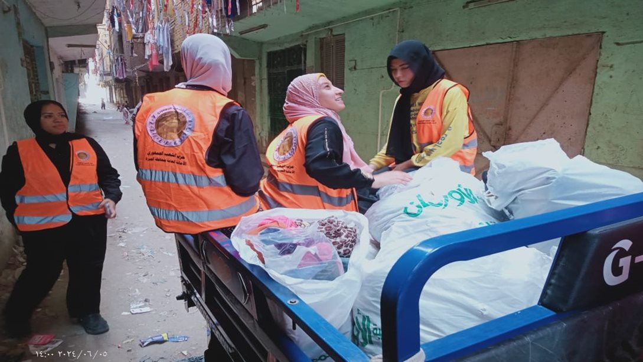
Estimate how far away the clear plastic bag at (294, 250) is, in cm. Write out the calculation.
Endpoints: (246, 243), (336, 250)
True size ~ 28.1 cm
Apparent size = sqrt((336 - 246)**2 + (250 - 243)**2) = 90 px
Focal length ~ 370 px
Depth = focal length * true size / apparent size = 370 * 28.1 / 90 = 115.5 cm
